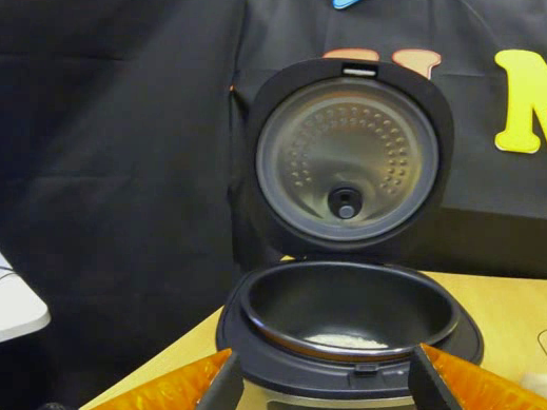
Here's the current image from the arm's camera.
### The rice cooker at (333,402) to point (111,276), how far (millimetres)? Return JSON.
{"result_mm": 783}

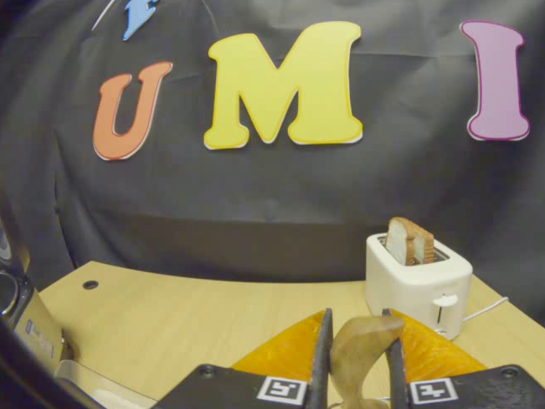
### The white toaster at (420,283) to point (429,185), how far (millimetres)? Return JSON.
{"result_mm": 284}

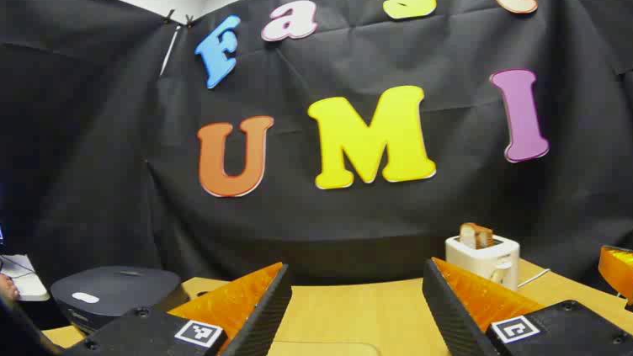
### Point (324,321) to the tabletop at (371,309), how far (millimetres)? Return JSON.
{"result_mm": 114}

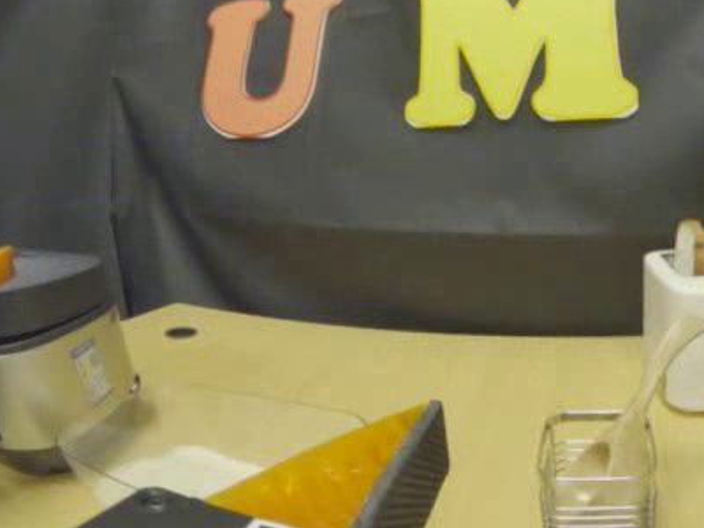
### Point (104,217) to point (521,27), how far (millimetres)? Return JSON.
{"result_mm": 1033}

